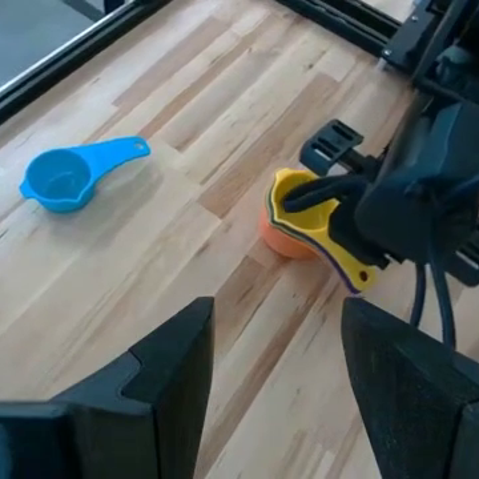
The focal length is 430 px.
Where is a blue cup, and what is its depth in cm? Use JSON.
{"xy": [65, 170], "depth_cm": 46.0}
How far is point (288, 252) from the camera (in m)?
0.456
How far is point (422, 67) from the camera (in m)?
0.242
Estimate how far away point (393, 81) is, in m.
0.634
